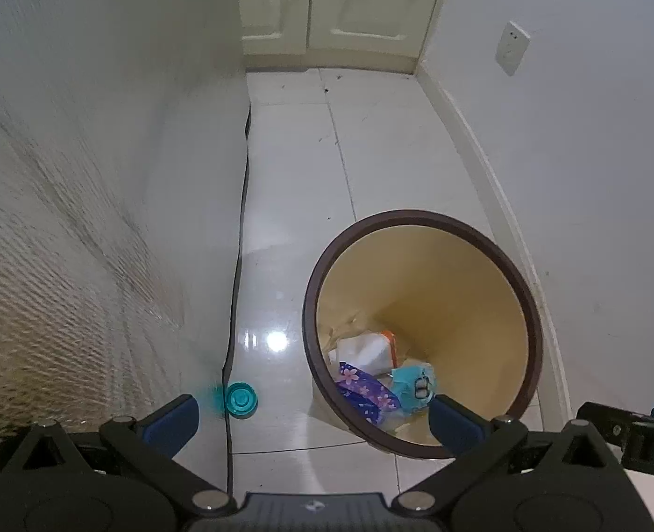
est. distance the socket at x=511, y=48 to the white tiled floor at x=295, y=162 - 54.2 cm.
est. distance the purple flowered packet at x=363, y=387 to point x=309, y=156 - 50.8 cm.
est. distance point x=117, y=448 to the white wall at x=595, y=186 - 62.1 cm.
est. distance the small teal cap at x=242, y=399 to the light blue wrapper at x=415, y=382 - 25.8 cm.
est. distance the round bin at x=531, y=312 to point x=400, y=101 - 77.5 cm.
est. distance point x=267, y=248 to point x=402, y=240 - 30.4 cm.
